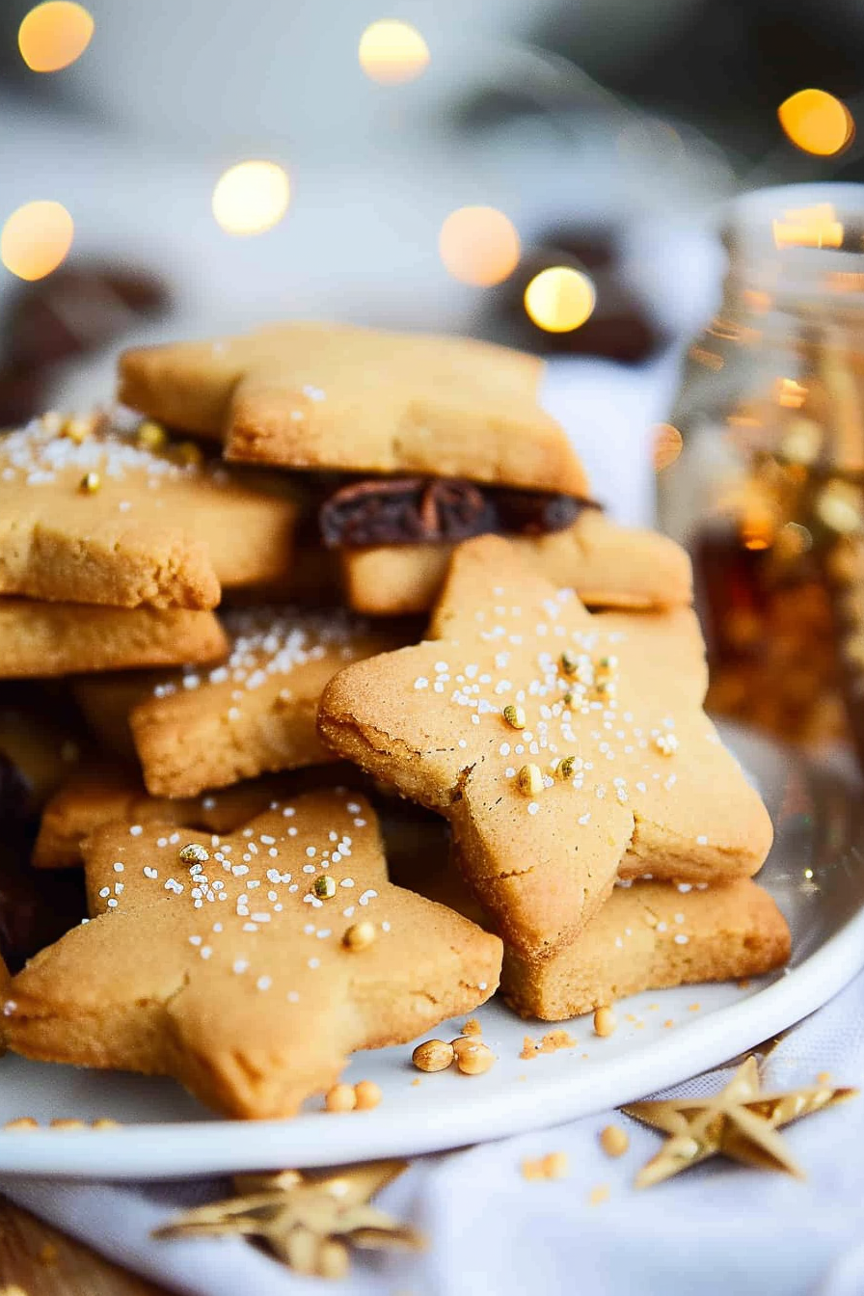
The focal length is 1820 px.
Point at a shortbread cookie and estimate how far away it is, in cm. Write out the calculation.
Pixel: (249, 959)
Edges: (8, 990), (498, 940)
Apparent size = √((498 − 8)² + (990 − 940)²) = 493 px
Real size ≈ 6.7 cm
Depth = focal length × real size / apparent size = 1820 × 6.7 / 493 = 24.7 cm
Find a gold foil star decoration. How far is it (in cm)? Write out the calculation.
Pixel: (305, 1216)
Edges: (157, 1228), (414, 1228)
Apparent size = 414 − 157 = 257 px
Real size ≈ 3.3 cm
Depth = focal length × real size / apparent size = 1820 × 3.3 / 257 = 23.4 cm
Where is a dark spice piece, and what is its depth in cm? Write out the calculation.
Pixel: (438, 511)
Edges: (319, 513), (596, 505)
Apparent size = √((596 − 319)² + (513 − 505)²) = 277 px
Real size ≈ 4.5 cm
Depth = focal length × real size / apparent size = 1820 × 4.5 / 277 = 29.6 cm
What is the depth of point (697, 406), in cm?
35.5
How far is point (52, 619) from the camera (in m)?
0.281
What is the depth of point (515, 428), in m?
0.291
